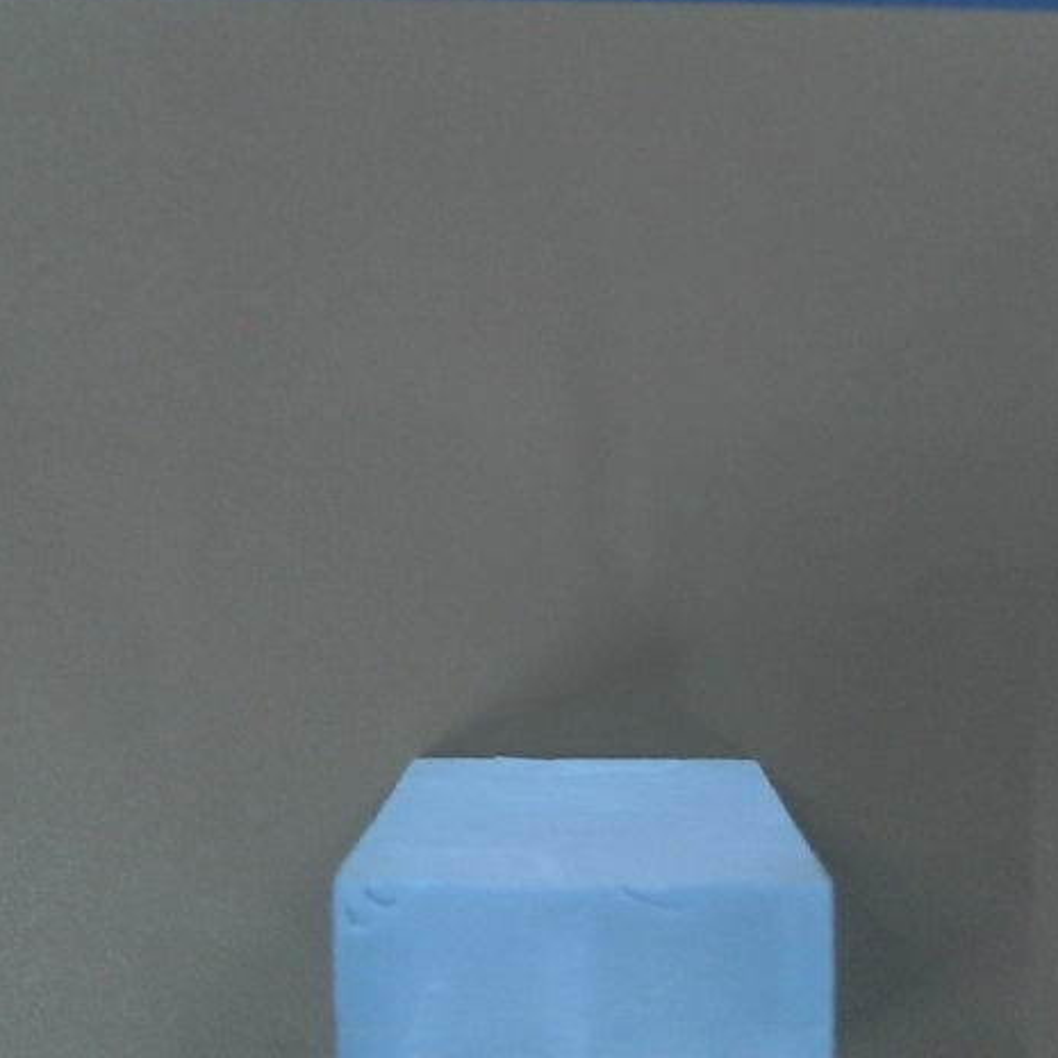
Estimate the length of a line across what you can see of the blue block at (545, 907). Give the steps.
Real size ~ 5.9 cm
Edge pixels: (333, 907), (831, 907)
Size in pixels = 831 - 333 = 498 px
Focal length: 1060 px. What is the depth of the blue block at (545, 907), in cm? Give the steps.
Distance from the camera = focal length * real size / size in pixels = 1060 * 5.9 / 498 = 12.6 cm
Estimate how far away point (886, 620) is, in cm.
18.7
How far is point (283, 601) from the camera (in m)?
0.194
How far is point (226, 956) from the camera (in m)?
0.197
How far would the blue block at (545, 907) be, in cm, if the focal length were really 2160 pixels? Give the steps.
Distance from the camera = focal length * real size / size in pixels = 2160 * 5.9 / 498 = 25.6 cm
